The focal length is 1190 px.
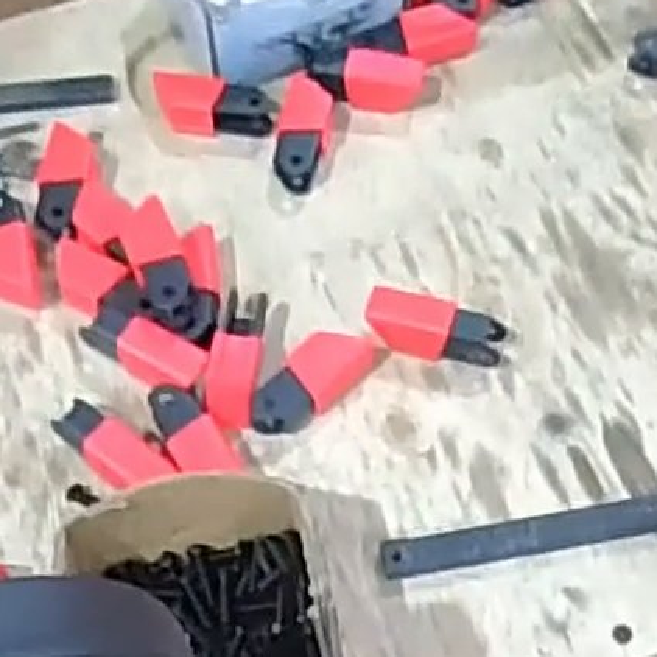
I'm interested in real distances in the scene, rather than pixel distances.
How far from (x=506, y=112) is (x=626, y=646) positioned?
412mm

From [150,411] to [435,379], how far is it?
181 millimetres

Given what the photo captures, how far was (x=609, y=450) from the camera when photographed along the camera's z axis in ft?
2.392

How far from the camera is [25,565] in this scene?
690 mm

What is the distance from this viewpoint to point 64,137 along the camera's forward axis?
838 mm

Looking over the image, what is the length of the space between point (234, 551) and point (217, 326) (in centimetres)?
15.3

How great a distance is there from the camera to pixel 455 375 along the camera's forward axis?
0.758m

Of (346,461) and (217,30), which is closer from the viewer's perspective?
(346,461)

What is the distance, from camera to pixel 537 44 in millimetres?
934

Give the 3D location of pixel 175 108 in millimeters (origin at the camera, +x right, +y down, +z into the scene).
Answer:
(-109, -155, 867)

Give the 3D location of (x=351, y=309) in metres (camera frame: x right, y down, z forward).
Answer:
(0.015, -0.012, 0.794)

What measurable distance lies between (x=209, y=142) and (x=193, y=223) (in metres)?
0.085

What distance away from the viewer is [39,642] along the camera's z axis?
365 millimetres

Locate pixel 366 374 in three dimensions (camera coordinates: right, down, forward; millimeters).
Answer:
(24, 30, 758)

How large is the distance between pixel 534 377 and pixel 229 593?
0.802ft

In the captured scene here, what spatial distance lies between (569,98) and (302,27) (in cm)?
20.3

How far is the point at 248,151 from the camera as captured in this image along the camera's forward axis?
2.849 feet

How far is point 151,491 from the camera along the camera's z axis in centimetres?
63.9

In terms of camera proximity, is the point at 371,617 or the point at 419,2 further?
the point at 419,2

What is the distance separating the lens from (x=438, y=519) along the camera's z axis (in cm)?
69.9

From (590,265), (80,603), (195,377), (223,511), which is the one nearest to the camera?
(80,603)

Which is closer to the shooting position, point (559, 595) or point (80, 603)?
point (80, 603)

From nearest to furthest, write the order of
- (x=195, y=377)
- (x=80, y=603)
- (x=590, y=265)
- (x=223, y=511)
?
(x=80, y=603) < (x=223, y=511) < (x=195, y=377) < (x=590, y=265)
